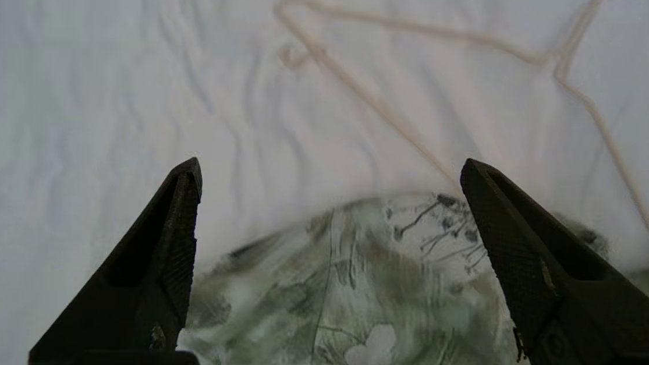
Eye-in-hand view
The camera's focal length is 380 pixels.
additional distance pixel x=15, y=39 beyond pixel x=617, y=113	13.8 cm
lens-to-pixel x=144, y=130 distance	37.3 cm
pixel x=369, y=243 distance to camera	26.0 cm
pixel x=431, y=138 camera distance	30.6 cm
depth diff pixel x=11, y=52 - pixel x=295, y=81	7.8 cm
